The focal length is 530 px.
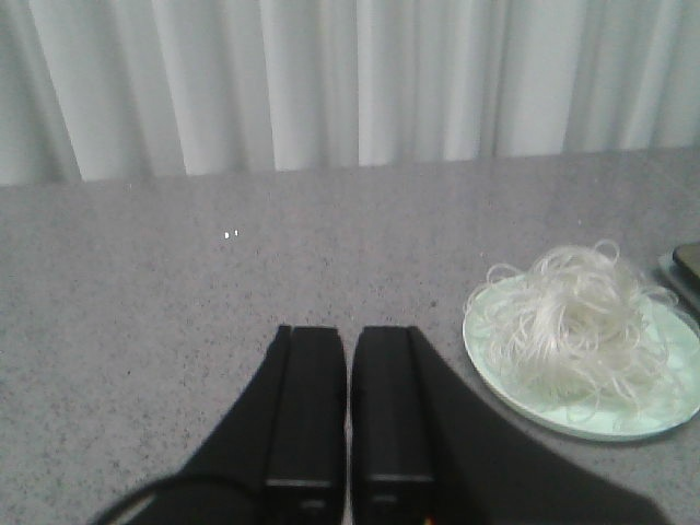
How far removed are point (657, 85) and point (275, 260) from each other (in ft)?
1.952

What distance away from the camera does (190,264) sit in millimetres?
603

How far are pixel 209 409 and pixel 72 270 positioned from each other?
286 mm

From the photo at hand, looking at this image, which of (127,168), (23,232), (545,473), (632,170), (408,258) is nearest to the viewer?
(545,473)

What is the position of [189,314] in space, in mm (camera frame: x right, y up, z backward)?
(-158, -75, -527)

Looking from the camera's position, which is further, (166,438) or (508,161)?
(508,161)

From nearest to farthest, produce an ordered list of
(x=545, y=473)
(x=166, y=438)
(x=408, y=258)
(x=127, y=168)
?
(x=545, y=473)
(x=166, y=438)
(x=408, y=258)
(x=127, y=168)

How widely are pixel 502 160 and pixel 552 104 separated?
0.102m

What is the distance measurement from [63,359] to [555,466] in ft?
1.670

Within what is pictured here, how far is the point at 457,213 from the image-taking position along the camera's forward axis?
66.5cm

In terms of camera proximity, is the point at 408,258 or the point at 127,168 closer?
the point at 408,258

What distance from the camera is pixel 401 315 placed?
506mm

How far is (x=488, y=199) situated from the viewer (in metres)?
0.694

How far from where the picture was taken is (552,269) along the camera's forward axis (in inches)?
16.25

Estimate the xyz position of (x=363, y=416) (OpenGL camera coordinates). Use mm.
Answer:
(2, -29, -89)

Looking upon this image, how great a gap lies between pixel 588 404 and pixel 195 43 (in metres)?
0.629

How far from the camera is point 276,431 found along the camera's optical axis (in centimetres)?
8.0

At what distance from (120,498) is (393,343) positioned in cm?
33.6

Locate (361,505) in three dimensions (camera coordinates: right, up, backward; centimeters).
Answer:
(0.2, -3.8, -7.8)

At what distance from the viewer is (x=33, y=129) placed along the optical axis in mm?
792

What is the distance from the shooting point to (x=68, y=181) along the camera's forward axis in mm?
821

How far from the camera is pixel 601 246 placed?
1.919 ft

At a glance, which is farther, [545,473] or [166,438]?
[166,438]
